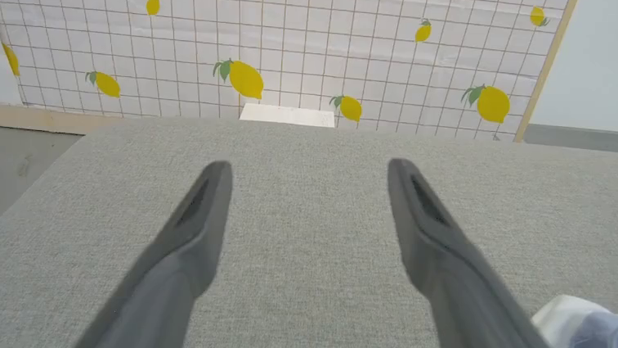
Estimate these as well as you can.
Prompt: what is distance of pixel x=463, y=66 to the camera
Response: 0.850 m

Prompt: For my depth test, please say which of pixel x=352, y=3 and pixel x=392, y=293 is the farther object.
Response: Pixel x=352, y=3

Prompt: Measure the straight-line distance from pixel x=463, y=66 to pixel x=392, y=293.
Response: 0.725 m

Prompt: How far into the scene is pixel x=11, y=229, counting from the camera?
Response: 0.287 m

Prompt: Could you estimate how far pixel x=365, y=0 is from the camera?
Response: 0.779 m

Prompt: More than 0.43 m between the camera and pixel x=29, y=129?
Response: Yes

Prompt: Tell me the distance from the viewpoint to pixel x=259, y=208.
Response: 0.306 m

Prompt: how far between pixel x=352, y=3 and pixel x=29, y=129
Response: 0.841 m

